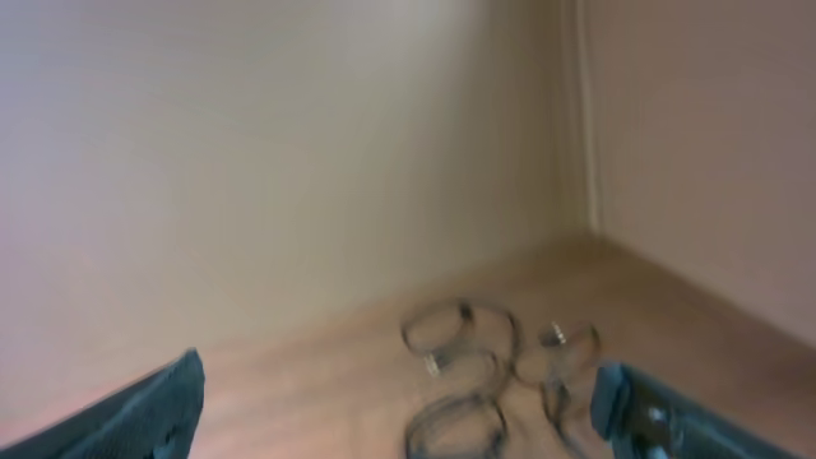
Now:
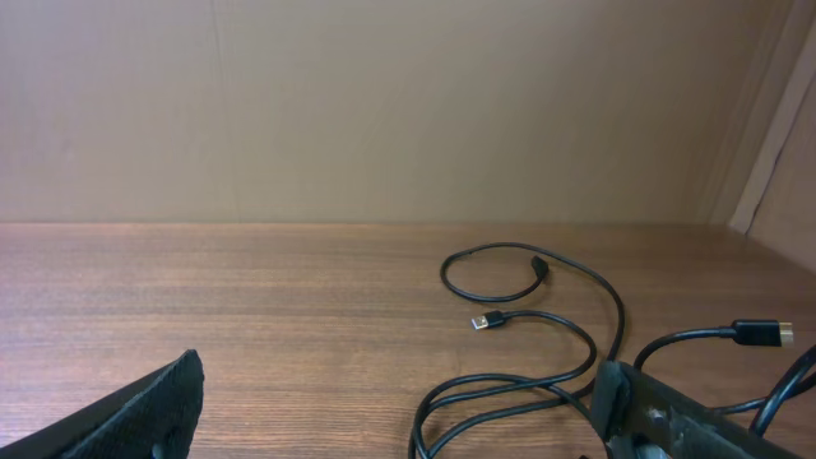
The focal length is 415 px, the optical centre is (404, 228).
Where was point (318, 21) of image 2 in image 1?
[269, 197]
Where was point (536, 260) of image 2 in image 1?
[462, 305]
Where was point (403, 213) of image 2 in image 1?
[367, 297]
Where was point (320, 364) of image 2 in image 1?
[344, 427]
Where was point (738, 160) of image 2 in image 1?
[578, 188]
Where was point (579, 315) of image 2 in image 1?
[492, 340]
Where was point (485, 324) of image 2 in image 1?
[435, 367]
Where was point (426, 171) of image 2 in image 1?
[373, 265]
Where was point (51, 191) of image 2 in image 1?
[108, 368]
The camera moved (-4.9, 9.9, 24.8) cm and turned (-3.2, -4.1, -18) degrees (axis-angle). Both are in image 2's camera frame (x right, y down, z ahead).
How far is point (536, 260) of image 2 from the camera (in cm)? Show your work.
Same point in image 1: (462, 305)
Lens distortion: small
With the camera's turn undone = (462, 305) rotated by (3.2, 4.1, 18) degrees = (468, 301)
Parallax in x = 468 − 536 = -68 px
Pixels from centre = 468 − 404 = 64 px
Depth = (focal length × move right − pixels from centre × move ahead) ÷ parallax = (415 × (-4.9) − 64 × 24.8) ÷ (-68) = (-2033.5 − 1587.2) ÷ (-68) = -3620.7 ÷ (-68) = 53.2 cm
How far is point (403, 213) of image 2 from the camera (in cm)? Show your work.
Same point in image 1: (367, 297)
Lens distortion: small
With the camera's turn undone = (367, 297) rotated by (3.2, 4.1, 18) degrees = (381, 263)
Parallax in y = 263 − 213 = 50 px
Pixels from centre = 263 − 228 = 35 px
Depth = (focal length × move down − pixels from centre × move ahead) ÷ parallax = (415 × 9.9 − 35 × 24.8) ÷ 50 = (4108.5 − 868) ÷ 50 = 3240.5 ÷ 50 = 64.8 cm
